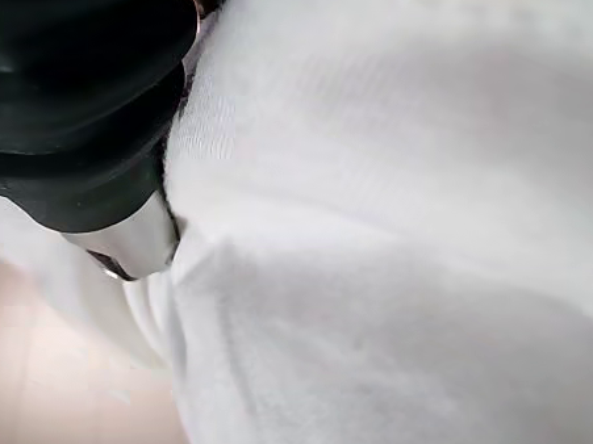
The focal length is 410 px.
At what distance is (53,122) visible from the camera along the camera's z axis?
5.6cm

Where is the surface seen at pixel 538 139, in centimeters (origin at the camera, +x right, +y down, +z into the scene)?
(3.7, -1.3, 7.1)

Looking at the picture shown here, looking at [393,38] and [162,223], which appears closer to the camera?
[393,38]

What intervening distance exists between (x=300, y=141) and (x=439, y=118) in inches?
0.86

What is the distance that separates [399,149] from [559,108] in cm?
2.4

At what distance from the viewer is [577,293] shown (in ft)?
0.251

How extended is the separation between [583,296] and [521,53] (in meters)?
0.041

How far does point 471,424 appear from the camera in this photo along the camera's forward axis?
80mm

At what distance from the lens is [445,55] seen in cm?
6.7

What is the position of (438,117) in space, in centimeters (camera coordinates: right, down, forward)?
(2.2, -1.6, 7.0)

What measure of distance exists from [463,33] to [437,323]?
0.160 feet

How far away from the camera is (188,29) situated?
6.7 cm

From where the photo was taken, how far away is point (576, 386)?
7.7cm

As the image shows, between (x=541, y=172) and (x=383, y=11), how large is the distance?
0.036m

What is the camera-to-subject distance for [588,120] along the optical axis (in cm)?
6.9

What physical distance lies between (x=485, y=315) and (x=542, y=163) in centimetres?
2.7

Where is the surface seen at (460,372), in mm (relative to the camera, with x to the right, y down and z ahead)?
(29, 27, 80)

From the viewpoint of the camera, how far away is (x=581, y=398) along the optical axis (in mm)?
77

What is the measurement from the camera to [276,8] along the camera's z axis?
62 millimetres
